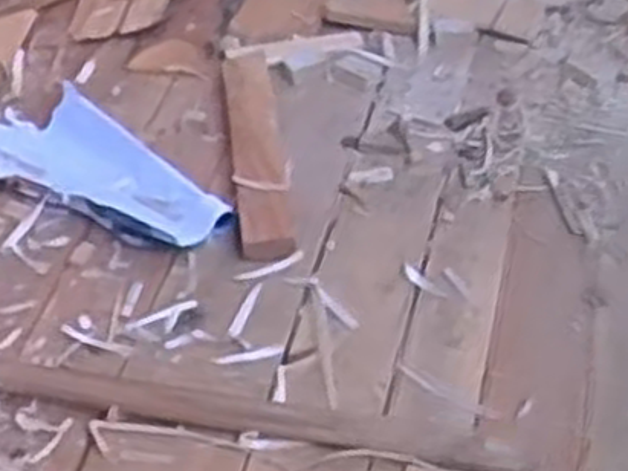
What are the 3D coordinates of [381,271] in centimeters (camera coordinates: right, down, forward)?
(6.1, 3.2, 103.7)

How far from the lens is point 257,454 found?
2.933 ft

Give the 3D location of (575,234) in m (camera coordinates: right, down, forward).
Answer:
(0.248, -0.001, 1.072)

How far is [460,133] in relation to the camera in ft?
3.819

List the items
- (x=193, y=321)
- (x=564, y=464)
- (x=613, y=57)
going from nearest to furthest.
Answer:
(x=564, y=464)
(x=193, y=321)
(x=613, y=57)

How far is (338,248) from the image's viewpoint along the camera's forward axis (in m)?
1.058

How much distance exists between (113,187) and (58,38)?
0.253 metres

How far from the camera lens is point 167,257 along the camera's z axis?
1049 millimetres

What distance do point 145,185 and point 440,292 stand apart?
0.298m

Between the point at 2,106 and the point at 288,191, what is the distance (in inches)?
12.49

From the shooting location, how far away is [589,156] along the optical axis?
1.147 metres

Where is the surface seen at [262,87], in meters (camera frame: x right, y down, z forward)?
(-0.052, -0.150, 1.171)

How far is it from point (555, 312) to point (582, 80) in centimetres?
33.3

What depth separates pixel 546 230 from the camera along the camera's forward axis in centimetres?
107.4

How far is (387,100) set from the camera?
1206mm

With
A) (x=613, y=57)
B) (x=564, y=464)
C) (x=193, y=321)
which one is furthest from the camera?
(x=613, y=57)

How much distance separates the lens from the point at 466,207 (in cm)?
109.4

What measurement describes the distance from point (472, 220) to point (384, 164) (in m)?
0.112

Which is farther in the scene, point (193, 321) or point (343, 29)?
point (343, 29)

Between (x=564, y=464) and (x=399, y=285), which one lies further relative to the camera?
(x=399, y=285)

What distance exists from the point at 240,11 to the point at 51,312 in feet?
1.515

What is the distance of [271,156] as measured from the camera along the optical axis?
1.112 m

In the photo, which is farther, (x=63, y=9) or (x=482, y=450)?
(x=63, y=9)
